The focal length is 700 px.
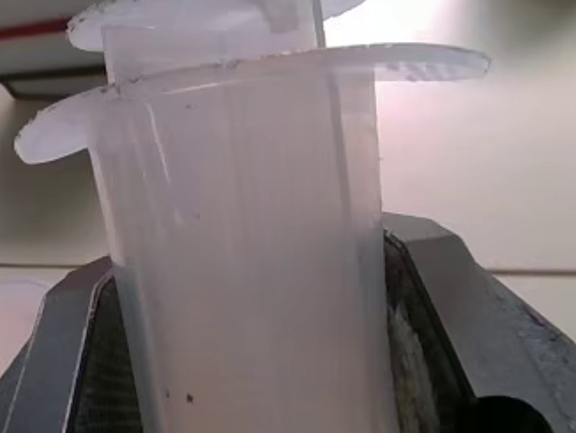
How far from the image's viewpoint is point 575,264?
0.293m

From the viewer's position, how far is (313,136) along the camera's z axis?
77 mm

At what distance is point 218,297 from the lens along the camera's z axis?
0.078 m

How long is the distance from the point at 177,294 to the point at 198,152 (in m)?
0.017

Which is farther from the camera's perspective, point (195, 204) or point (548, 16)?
point (548, 16)

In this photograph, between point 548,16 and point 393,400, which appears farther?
point 548,16

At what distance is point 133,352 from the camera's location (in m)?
0.084

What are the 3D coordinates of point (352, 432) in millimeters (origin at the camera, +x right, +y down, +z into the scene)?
(8, 26, 85)

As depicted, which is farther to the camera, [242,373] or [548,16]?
[548,16]

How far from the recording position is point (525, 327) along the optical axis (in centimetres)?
7.0

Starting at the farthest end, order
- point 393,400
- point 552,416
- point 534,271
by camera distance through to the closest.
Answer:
1. point 534,271
2. point 393,400
3. point 552,416

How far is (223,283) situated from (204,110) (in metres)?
0.019

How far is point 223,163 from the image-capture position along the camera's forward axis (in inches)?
2.96

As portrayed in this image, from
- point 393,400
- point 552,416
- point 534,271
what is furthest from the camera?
point 534,271

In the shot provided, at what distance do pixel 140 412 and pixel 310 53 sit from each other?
4.8cm

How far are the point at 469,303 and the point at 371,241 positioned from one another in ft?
0.048

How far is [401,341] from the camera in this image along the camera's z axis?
8.3 cm

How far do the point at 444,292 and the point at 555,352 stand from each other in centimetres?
1.2

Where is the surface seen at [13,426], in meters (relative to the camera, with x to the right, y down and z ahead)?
(-0.025, 0.019, 0.061)

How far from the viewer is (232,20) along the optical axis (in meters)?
0.077

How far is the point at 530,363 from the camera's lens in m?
0.066

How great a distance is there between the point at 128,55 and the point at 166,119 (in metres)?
0.011

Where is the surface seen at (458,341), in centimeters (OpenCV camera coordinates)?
(1.6, 1.2, 6.8)
